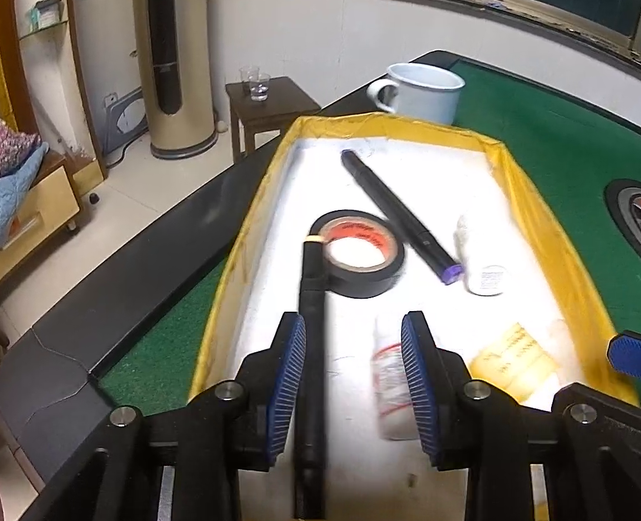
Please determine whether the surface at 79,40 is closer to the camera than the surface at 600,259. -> No.
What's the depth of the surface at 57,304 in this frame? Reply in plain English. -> Seen from the camera, the surface at 57,304 lies at a depth of 18.1 cm.
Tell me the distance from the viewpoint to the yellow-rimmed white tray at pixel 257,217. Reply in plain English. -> From the look of it, the yellow-rimmed white tray at pixel 257,217 is 19.1 cm from the camera.
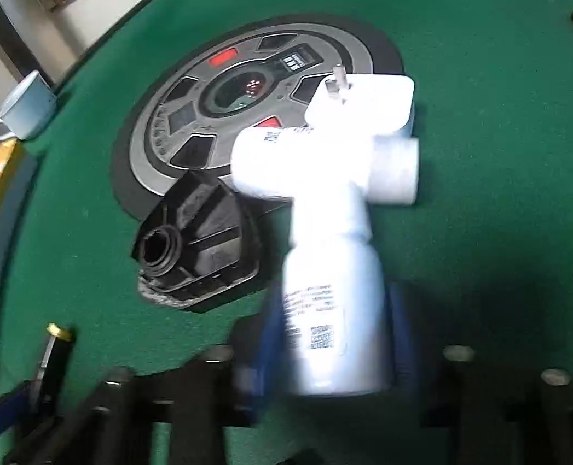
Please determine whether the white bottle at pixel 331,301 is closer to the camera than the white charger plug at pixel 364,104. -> Yes.
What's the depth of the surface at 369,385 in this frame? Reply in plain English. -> Seen from the camera, the surface at 369,385 lies at a depth of 8.7 cm.
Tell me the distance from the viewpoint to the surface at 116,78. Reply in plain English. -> From the look of it, the surface at 116,78 is 33.4 cm from the camera.
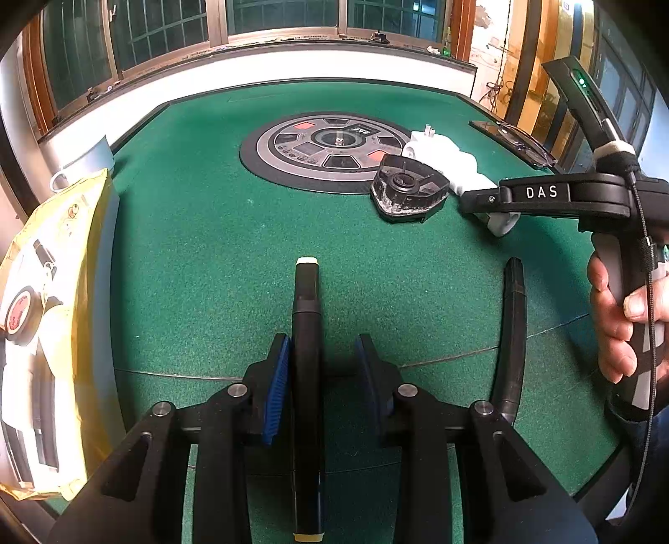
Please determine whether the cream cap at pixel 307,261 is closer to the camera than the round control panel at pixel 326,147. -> Yes.
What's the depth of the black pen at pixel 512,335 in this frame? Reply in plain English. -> Seen from the camera, the black pen at pixel 512,335 lies at a depth of 11.6 cm.
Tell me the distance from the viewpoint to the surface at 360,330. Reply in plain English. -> From the look of it, the surface at 360,330 is 13.3 cm from the camera.
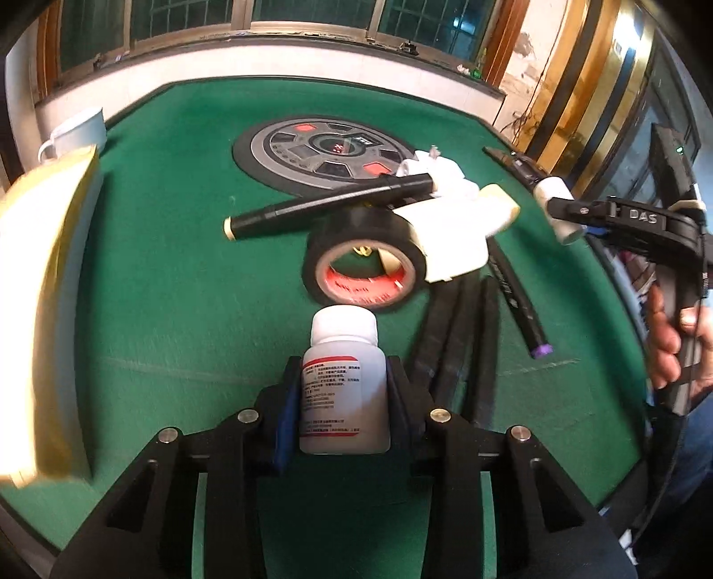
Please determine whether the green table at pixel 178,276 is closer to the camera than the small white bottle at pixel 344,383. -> No.
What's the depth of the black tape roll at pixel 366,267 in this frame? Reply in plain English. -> Seen from the camera, the black tape roll at pixel 366,267 lies at a depth of 17.5 cm.
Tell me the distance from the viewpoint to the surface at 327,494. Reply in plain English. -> From the look of it, the surface at 327,494 is 9.5 cm from the camera.
